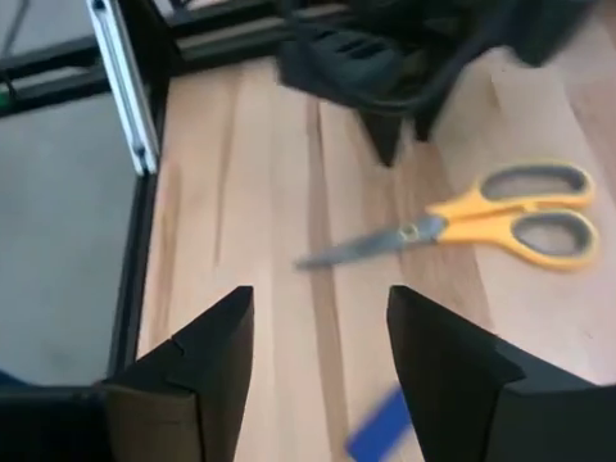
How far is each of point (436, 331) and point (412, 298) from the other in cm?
1.7

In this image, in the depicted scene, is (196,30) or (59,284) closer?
(196,30)

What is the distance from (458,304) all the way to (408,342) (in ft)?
0.592

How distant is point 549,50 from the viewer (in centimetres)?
19.7

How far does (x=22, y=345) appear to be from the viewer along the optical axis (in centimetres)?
112.8

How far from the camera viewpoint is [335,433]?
239 millimetres

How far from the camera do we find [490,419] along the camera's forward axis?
65 mm

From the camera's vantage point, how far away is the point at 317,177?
31.9 cm

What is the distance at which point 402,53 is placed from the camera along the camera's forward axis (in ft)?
0.643

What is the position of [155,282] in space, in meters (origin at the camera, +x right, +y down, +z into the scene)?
(-0.114, 0.039, 0.306)

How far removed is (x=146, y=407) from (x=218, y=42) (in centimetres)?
40.8

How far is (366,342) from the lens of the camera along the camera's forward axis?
0.258 m

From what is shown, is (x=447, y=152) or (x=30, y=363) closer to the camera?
(x=447, y=152)

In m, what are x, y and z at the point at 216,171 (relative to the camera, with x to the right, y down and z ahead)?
(-0.076, -0.049, 0.341)

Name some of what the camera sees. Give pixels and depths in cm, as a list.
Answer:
- eraser (381, 421): 23.6 cm

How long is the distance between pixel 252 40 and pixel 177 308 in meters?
0.254

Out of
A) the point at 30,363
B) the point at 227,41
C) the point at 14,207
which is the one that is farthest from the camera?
the point at 14,207

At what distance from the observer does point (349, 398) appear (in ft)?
0.807
